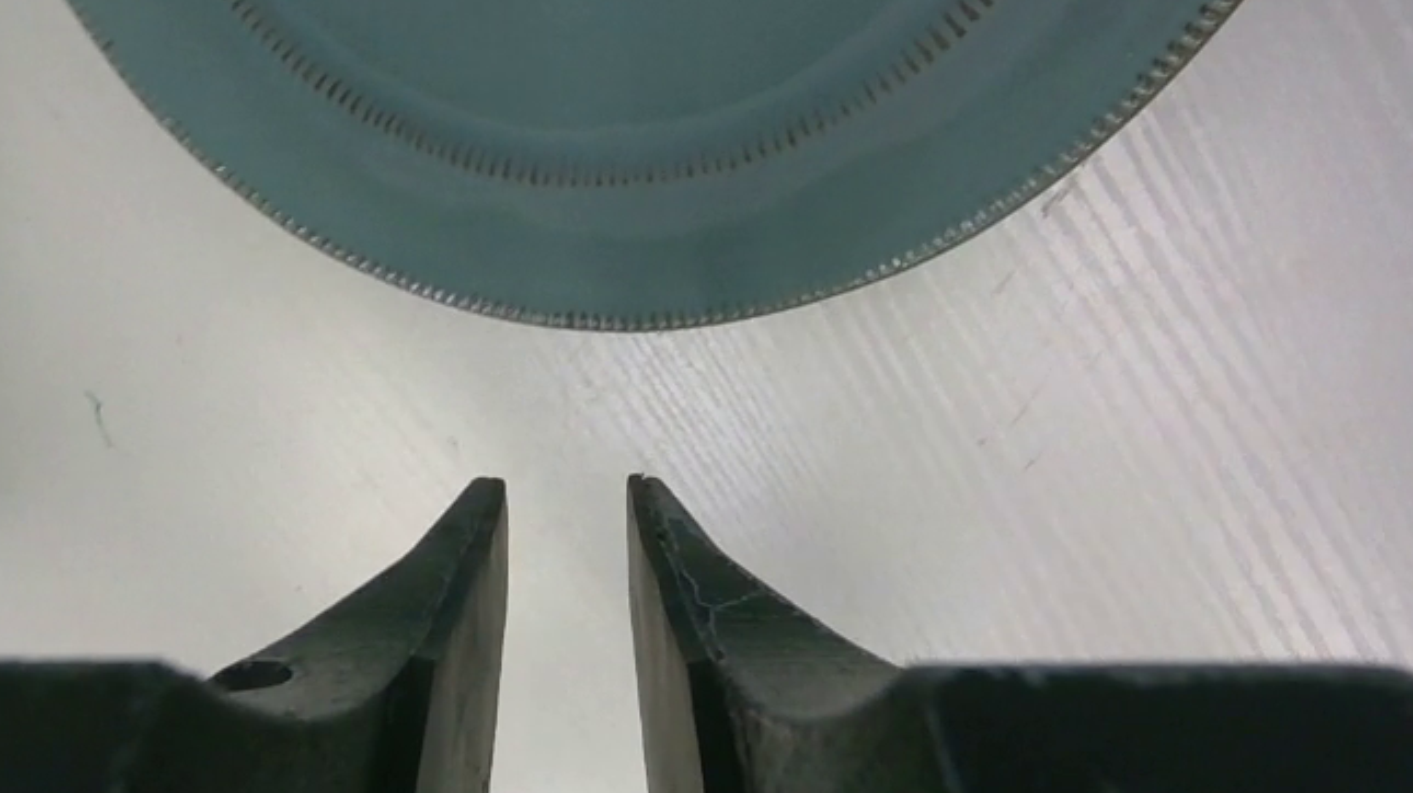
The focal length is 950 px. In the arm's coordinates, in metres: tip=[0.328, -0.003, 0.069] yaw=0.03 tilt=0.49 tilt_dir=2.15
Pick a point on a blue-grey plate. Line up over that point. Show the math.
Blue-grey plate: at (634, 93)
Going straight down, the gripper lands at: (644, 339)
Error right in the picture ~ -0.001 m
Error up in the picture ~ 0.053 m
Picture right, in the arm's axes = (cos(yaw), sin(yaw)) = (cos(0.03), sin(0.03)) = (1.000, 0.030)
Picture up, in the arm's axes = (-sin(yaw), cos(yaw)) = (-0.030, 1.000)
Move = error right * picture right + error up * picture up = -0.001 * (1.000, 0.030) + 0.053 * (-0.030, 1.000) = (-0.003, 0.053) m
New position = tip + move = (0.328, -0.003) + (-0.003, 0.053) = (0.325, 0.050) m
Distance to move = sqrt((-0.003)**2 + 0.053**2) = 0.053 m
Lined up before moving (within 0.02 m)? 0.053 >= 0.02, so no
